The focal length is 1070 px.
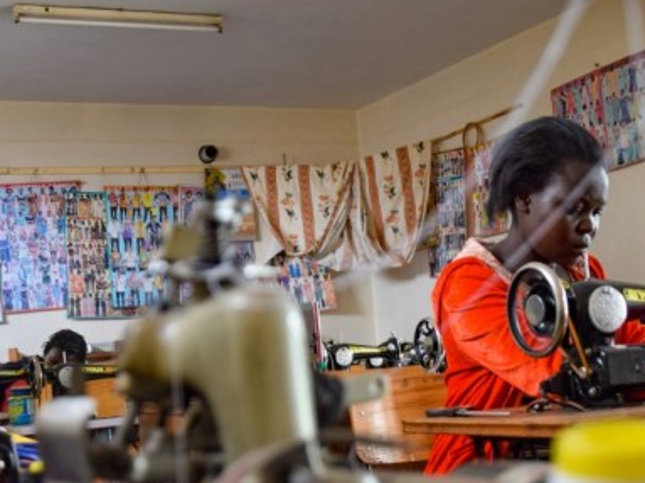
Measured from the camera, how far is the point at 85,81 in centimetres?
844

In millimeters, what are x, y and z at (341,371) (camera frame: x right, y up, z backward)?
(105, -727, -5945)

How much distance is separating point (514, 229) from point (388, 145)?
6915 millimetres

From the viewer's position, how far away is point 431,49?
812cm

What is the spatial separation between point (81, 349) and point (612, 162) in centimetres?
434

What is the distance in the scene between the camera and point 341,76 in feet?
28.9

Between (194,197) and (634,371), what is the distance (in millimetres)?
7379

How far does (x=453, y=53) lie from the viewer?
8.21 m

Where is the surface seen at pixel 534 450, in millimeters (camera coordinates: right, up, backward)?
(501, -493, -2462)

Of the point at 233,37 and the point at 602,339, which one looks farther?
the point at 233,37

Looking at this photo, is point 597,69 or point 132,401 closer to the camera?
point 132,401

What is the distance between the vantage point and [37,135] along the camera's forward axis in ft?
29.5

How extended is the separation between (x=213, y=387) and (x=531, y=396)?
79.2 inches

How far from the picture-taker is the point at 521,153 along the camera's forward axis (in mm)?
2729

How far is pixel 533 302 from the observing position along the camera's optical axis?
241cm

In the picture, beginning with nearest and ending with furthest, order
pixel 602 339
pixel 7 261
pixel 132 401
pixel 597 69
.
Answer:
pixel 132 401, pixel 602 339, pixel 597 69, pixel 7 261

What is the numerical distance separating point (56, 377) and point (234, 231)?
2.79 meters

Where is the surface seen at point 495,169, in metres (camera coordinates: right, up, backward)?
(0.46, 0.19, -2.81)

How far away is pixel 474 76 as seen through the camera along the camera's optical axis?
8291 millimetres

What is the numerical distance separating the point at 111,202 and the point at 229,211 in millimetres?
8553

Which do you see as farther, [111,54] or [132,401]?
[111,54]

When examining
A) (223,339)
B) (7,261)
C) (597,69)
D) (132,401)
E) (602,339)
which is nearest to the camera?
(223,339)

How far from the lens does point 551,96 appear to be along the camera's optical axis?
294 inches
